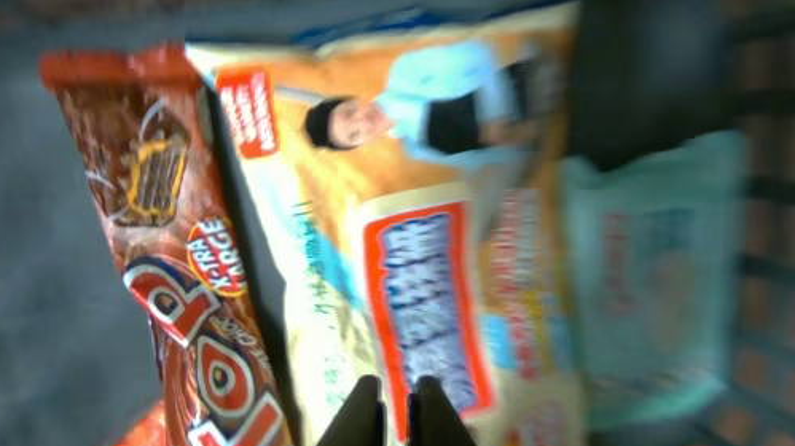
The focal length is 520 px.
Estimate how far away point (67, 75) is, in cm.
17.3
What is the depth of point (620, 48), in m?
0.208
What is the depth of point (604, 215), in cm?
21.3
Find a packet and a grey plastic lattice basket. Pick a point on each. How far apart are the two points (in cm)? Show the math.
Packet: at (655, 211), depth ≈ 21.3 cm
Grey plastic lattice basket: at (18, 378), depth ≈ 20.1 cm
Gap in the image plane ≈ 26.4 cm
Depth gap = 21.3 - 20.1 = 1.2 cm
Straight-line distance = sqrt(gap in the image plane^2 + depth gap^2) = sqrt(26.4^2 + 1.2^2) = 26.4 cm
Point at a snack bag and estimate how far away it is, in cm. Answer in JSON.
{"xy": [128, 96], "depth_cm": 17.3}
